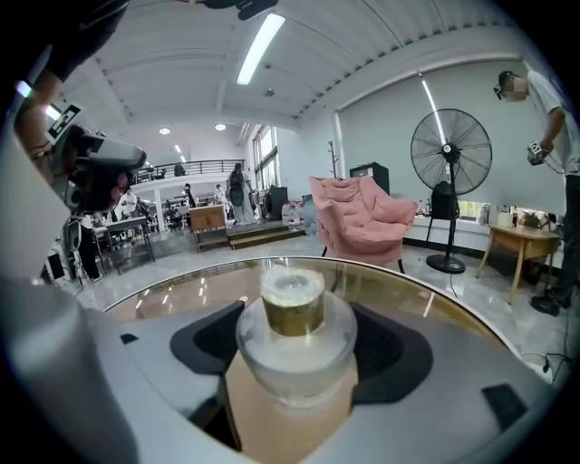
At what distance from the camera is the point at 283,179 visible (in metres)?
4.427

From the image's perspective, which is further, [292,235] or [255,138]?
[255,138]

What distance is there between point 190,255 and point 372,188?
9.641 ft

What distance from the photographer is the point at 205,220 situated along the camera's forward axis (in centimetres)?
216.6

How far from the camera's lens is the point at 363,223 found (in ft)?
3.437

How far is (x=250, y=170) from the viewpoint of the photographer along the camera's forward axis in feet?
22.786

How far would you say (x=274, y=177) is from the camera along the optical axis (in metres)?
5.477

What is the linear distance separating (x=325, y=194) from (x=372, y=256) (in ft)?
2.259

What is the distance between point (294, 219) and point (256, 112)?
2686mm

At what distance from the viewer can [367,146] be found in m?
2.029

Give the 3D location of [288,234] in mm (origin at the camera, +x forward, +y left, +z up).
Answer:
(2759, 69, 1)

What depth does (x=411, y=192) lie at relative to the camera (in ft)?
5.300

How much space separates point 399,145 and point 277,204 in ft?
9.713

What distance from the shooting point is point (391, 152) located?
1.723 metres

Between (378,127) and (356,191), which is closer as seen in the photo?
(356,191)

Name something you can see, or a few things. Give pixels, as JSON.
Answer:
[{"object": "container", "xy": [294, 335]}]

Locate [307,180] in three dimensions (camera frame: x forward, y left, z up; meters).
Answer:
(3.377, -0.405, 1.390)

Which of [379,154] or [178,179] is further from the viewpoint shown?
[178,179]
